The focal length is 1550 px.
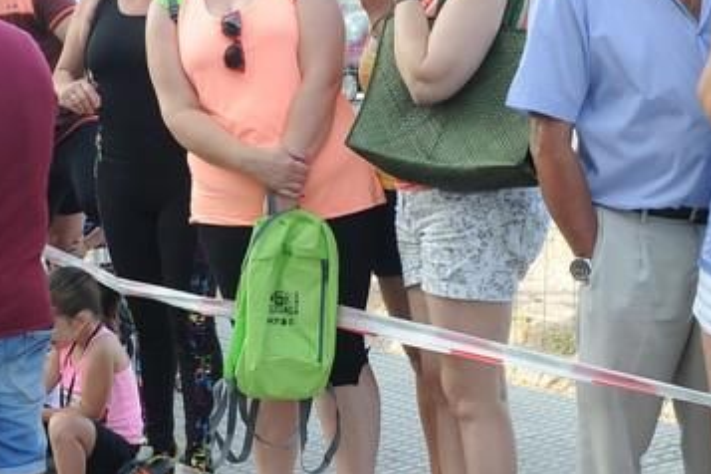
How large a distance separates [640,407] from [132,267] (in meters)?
1.99

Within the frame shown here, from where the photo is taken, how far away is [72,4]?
589 centimetres

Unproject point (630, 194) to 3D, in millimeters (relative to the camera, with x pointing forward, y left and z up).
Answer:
(3608, -629, 99)

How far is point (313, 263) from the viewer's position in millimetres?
4232

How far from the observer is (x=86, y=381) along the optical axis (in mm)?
5064

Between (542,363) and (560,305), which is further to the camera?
(560,305)

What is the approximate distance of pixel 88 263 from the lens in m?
5.39

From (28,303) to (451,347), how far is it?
105 centimetres

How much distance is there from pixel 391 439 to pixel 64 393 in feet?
3.98

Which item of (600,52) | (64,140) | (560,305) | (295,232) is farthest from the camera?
(560,305)

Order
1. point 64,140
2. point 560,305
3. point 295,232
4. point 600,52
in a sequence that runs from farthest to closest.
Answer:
point 560,305, point 64,140, point 295,232, point 600,52

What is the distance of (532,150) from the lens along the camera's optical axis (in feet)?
12.0

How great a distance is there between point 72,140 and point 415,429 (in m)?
1.68

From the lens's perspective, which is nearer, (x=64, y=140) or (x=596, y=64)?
(x=596, y=64)

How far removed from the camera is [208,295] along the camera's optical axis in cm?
522

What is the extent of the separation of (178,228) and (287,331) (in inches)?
34.0

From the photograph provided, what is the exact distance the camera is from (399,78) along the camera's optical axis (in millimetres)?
4050

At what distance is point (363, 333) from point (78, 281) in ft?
3.81

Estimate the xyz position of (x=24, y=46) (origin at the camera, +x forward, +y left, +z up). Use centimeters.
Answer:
(377, 81, 47)

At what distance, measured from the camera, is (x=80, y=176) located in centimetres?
582

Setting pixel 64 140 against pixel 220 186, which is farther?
pixel 64 140

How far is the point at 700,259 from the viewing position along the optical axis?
3.54 metres

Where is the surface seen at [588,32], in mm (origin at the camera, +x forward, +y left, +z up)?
(3573, -530, 466)
